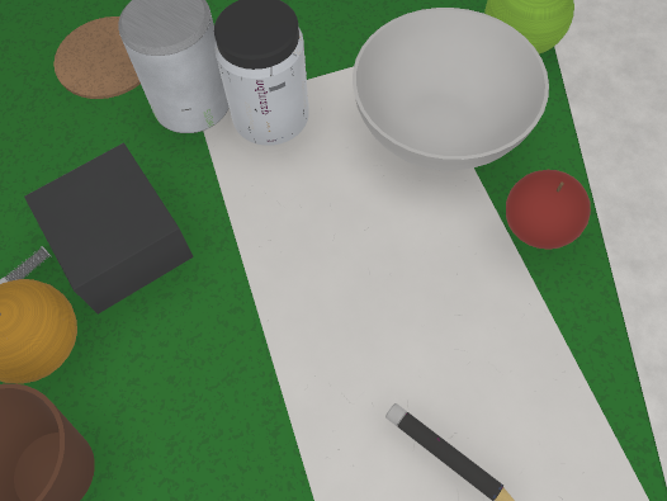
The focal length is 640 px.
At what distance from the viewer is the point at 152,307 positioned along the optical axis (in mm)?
509

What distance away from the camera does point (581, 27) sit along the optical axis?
1.755 m

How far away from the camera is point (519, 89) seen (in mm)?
556

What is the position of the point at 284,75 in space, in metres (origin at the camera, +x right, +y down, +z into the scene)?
(-0.038, -0.136, 0.492)

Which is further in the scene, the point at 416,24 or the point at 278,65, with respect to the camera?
the point at 416,24

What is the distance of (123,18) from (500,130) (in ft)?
1.073

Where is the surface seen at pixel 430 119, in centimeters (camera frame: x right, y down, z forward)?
(8.7, -11.8, 57.6)

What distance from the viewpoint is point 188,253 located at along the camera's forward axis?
0.516m

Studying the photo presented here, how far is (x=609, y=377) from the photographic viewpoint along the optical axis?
1.576 ft

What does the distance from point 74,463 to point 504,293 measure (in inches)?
13.07

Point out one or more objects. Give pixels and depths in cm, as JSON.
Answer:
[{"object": "marker", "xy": [450, 457], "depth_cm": 44.4}, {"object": "bowl", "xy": [449, 88], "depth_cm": 59.0}, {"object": "box", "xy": [108, 228], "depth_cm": 48.0}, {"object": "can", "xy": [175, 57], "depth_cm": 48.8}]

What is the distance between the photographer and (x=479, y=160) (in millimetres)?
497

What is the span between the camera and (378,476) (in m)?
0.452

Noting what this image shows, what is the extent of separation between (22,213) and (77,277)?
0.130 metres

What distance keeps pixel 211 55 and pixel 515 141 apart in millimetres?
253

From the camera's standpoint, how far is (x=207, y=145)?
57.5cm
